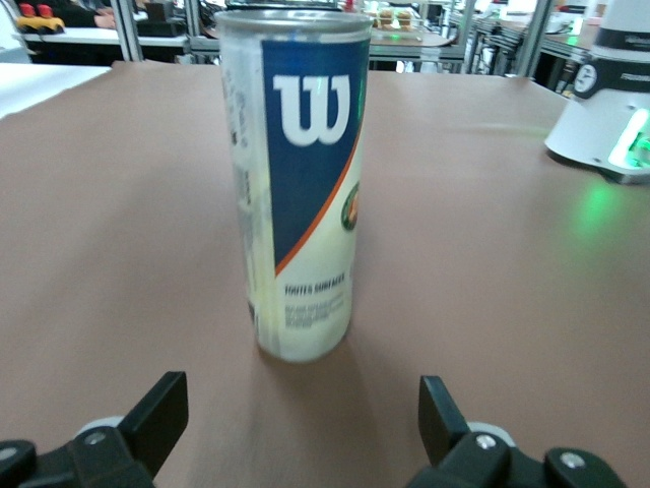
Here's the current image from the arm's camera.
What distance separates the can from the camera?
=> About 195 millimetres.
